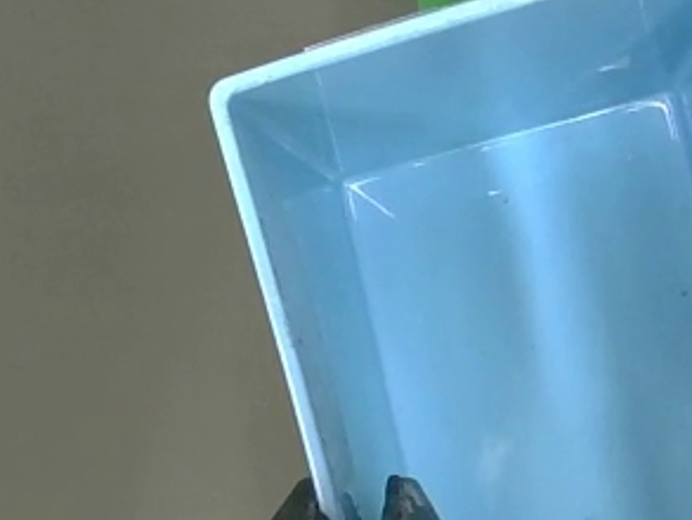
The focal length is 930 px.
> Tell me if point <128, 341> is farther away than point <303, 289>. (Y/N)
Y
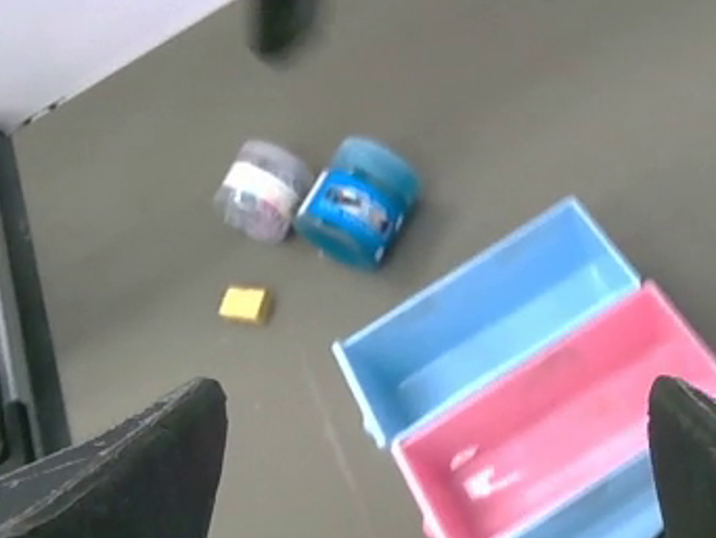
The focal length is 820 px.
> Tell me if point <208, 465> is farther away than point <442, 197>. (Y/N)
N
